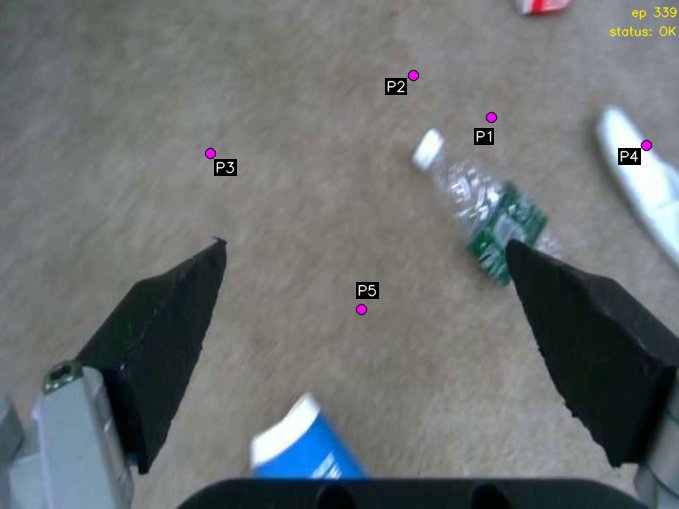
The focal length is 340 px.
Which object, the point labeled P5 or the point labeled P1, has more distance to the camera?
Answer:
The point labeled P1.
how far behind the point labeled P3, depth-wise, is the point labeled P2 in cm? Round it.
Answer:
9cm.
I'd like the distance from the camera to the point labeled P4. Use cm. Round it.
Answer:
55cm.
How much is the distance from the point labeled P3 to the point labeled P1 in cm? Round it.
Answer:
39cm.
